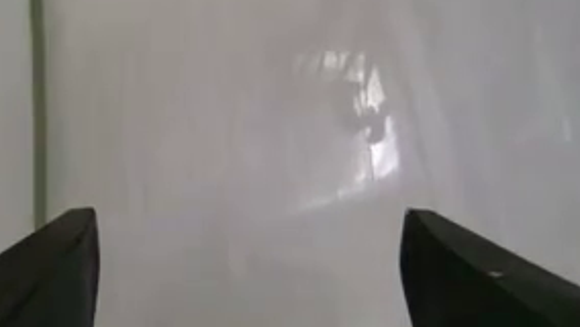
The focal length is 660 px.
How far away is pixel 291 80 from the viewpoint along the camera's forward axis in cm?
25.0

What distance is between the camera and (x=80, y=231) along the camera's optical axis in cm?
8.9

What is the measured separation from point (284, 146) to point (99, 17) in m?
0.086

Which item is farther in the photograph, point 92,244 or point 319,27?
point 319,27

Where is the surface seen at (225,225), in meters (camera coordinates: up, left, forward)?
(-0.022, 0.024, 0.240)

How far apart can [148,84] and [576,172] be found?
16.4cm

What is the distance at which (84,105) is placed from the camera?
0.236m

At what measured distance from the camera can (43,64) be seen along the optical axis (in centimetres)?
23.5

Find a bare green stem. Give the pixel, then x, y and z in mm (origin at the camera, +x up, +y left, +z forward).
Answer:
[37,64], at (37, 95, 235)

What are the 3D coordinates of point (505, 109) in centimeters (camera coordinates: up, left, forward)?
(2.1, -8.0, 26.2)

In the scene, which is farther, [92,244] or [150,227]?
[150,227]

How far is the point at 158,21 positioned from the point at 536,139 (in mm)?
149

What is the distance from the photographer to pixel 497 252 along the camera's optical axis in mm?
94

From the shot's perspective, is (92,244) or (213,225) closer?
(92,244)

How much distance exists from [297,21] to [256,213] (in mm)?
75

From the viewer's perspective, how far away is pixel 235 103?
24.6 cm

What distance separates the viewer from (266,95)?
0.248 metres

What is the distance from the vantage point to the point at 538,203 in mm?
260
